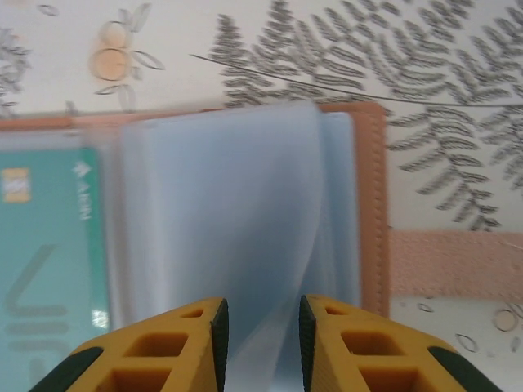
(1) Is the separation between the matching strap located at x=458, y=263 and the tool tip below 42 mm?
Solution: no
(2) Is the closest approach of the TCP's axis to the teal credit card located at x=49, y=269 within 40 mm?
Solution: no
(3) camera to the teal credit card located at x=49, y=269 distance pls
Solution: 105 mm
